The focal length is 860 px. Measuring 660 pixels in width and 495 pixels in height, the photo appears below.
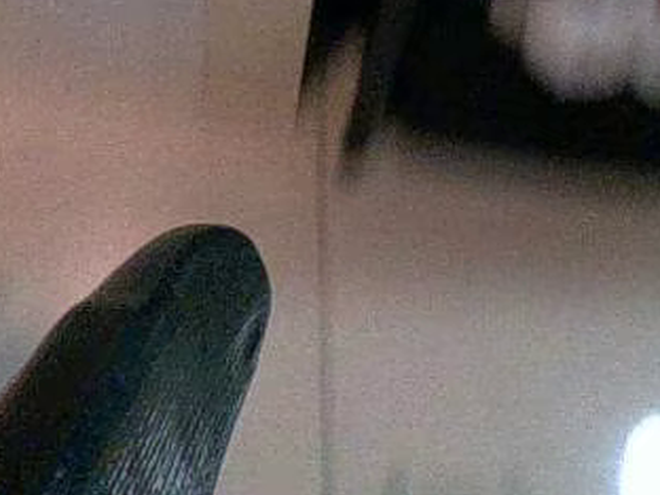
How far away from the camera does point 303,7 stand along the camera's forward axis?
0.809m

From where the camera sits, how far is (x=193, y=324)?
0.265 ft

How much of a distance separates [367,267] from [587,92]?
0.278 m

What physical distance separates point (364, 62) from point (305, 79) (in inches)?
3.75

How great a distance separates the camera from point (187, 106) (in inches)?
32.49

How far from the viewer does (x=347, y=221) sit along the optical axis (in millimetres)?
795

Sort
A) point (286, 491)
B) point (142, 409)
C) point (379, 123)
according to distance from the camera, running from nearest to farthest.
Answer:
point (142, 409) < point (286, 491) < point (379, 123)

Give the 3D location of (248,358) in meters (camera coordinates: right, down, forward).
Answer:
(-0.009, 0.012, 0.099)

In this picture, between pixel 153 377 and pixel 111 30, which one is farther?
pixel 111 30

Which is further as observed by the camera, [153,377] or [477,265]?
[477,265]

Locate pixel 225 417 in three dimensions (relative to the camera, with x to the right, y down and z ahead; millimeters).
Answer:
(-10, 17, 92)

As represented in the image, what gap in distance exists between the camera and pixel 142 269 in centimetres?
8.5

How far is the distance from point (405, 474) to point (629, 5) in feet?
1.444

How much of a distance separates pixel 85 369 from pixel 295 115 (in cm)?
77.3

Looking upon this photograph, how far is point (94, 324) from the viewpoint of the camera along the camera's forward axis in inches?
3.01

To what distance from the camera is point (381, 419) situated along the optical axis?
735mm

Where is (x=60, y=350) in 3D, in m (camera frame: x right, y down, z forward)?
(-0.022, 0.008, 0.074)

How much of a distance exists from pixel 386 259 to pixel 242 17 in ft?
0.880

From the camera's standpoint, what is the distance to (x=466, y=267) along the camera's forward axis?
786 millimetres

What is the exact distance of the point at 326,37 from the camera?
0.860m

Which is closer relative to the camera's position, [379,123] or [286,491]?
[286,491]

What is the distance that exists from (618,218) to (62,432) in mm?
815

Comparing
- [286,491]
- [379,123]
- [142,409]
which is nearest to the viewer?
[142,409]
